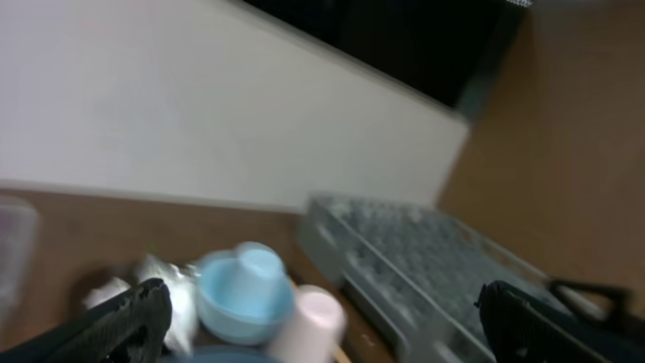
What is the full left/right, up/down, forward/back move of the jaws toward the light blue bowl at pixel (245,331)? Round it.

You'd move 9 centimetres left, 23 centimetres down and 18 centimetres forward.

